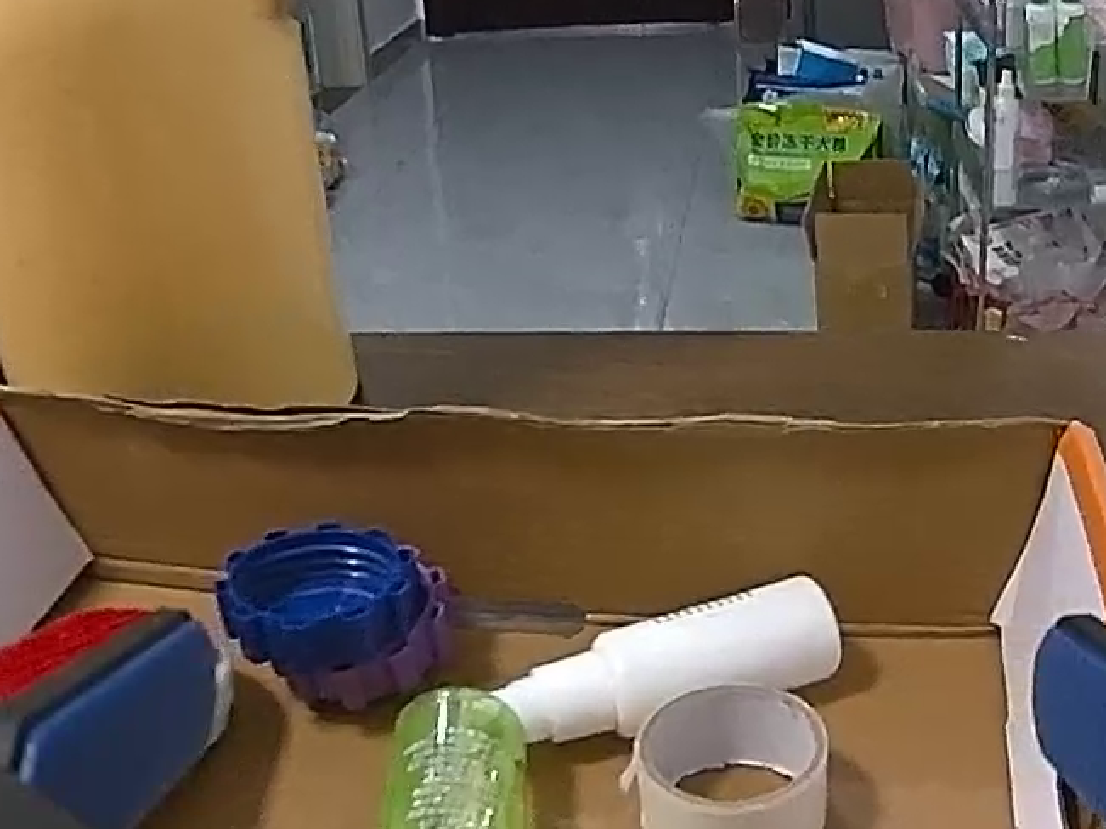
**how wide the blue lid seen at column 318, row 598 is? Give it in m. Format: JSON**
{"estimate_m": 0.06}

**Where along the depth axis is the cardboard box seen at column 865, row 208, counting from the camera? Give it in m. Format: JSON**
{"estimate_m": 2.08}

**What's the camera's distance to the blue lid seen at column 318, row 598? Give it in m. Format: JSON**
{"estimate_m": 0.32}

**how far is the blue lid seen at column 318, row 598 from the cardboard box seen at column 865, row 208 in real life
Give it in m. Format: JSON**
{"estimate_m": 1.84}

